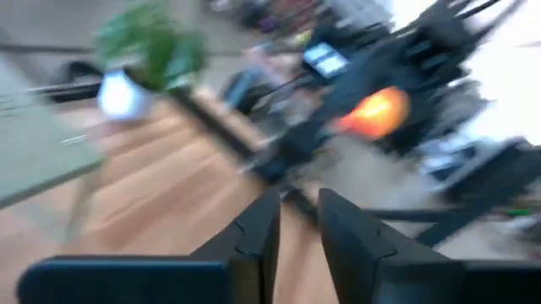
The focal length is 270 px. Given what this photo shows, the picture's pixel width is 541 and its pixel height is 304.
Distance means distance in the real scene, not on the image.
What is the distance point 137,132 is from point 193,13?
4.848m

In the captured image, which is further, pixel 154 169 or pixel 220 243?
pixel 154 169

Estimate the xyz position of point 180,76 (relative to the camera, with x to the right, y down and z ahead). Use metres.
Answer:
(-0.150, -0.128, 0.447)

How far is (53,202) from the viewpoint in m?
0.355

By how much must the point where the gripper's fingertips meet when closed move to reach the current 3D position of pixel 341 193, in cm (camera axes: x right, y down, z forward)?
(72.1, 40.2, 279.0)

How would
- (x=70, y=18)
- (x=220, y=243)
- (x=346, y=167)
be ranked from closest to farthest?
(x=220, y=243) → (x=70, y=18) → (x=346, y=167)

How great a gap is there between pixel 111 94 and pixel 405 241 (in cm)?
58.2

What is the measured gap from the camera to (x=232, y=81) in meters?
2.230

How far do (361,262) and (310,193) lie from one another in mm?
691

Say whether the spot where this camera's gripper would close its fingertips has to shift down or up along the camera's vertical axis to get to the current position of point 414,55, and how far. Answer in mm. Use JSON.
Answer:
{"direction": "up", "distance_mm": 109}

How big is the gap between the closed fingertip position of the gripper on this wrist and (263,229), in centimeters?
4.1

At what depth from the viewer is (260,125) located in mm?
2748

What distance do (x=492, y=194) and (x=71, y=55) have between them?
2.615m

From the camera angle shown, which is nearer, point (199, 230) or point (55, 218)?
point (55, 218)

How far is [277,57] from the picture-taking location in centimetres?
188.8

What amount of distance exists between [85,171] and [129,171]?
8.79 inches

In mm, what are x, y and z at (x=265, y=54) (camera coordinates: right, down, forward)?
(-45, -634, 1736)

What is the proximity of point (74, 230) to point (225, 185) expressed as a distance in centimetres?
30.1

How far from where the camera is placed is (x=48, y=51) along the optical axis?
1.930 meters

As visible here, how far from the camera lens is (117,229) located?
0.380 metres

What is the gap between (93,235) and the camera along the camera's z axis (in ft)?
1.168

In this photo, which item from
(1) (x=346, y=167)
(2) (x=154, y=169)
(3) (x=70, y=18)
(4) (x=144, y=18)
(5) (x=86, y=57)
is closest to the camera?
(4) (x=144, y=18)

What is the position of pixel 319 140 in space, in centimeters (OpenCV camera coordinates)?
(10.9, -3.2, 63.7)

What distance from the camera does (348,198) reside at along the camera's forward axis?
9.638ft

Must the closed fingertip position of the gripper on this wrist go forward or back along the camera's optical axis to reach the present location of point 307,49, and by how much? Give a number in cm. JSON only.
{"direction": "forward", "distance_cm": 16.5}

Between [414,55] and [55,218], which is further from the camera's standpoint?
[55,218]

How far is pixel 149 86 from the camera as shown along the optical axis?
0.518 meters
